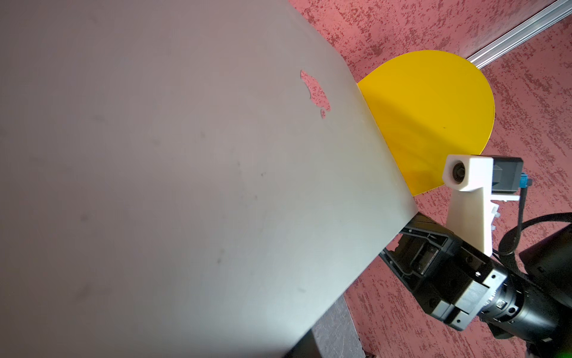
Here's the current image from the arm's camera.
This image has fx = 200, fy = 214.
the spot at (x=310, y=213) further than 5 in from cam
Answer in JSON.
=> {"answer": false}
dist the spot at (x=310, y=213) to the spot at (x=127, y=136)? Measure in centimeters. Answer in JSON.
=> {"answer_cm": 7.4}
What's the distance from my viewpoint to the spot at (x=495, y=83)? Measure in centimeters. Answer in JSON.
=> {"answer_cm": 54.6}
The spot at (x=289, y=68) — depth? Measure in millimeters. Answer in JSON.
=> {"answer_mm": 151}
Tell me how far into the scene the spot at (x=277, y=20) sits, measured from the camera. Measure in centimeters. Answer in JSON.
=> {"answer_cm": 17.0}
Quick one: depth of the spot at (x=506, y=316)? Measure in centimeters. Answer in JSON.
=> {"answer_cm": 18.5}
